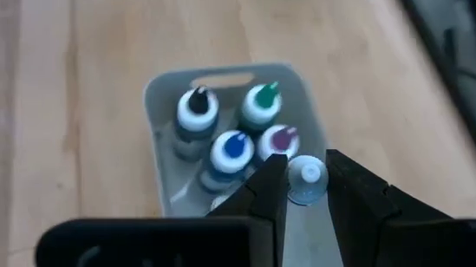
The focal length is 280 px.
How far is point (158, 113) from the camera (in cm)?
22.6
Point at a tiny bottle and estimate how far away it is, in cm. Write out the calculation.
Position in the image: (231, 151)
Opposite edges: (209, 154), (243, 170)
Span in the image = sqrt((243 - 209)^2 + (170 - 154)^2) = 38 px
Actual span: about 2.7 cm
Distance = focal length * actual span / span in the image = 280 * 2.7 / 38 = 19.9 cm
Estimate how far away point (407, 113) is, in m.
0.40
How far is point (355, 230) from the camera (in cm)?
7.4
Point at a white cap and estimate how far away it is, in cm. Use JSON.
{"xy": [195, 122], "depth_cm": 19.6}
